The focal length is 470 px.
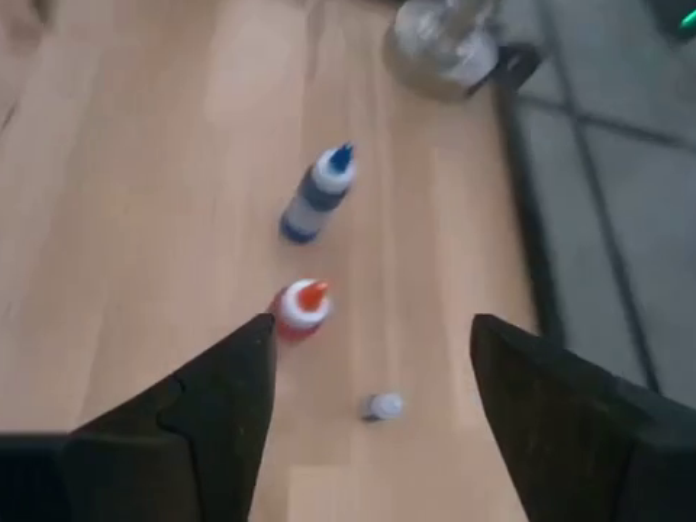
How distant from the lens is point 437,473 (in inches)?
14.62

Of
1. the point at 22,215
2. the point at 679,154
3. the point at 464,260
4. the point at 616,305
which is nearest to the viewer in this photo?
the point at 22,215

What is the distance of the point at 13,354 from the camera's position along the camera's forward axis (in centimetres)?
29.0

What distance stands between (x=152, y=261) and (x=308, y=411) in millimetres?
162

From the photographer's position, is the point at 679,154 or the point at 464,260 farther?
the point at 679,154

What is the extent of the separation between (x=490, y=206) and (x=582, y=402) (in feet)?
1.525

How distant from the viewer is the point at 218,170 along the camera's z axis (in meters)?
0.401

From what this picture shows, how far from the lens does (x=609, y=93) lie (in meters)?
2.352

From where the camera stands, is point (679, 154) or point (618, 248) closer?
point (618, 248)

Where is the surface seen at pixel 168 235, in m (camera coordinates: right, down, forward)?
(-0.141, -0.020, 0.361)

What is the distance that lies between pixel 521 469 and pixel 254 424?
0.160 feet

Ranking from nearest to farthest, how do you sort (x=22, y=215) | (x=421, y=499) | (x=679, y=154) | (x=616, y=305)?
1. (x=22, y=215)
2. (x=421, y=499)
3. (x=616, y=305)
4. (x=679, y=154)

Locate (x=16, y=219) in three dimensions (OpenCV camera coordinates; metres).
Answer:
(-0.238, -0.030, 0.321)

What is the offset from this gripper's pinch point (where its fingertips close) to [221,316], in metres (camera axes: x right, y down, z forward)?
(-0.101, 0.024, 0.243)

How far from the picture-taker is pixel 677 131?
245.1cm

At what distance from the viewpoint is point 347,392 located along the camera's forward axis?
369 millimetres

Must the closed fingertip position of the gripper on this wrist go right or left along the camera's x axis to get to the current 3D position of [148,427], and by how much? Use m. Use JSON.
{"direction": "left", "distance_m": 0.029}

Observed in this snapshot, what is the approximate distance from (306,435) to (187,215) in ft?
0.639

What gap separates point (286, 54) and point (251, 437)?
1.552 ft

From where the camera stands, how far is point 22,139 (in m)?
0.345

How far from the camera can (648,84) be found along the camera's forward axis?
2526 mm

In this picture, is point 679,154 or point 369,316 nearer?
point 369,316

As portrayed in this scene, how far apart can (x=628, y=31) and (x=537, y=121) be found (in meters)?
1.225

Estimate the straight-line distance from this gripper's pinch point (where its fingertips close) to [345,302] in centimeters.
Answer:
29.0

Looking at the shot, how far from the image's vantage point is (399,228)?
17.79 inches

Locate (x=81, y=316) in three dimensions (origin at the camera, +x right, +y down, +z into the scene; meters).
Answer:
(-0.184, 0.039, 0.314)

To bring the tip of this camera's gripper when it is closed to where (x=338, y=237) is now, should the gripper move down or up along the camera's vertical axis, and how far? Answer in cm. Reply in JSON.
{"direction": "up", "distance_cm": 3.9}
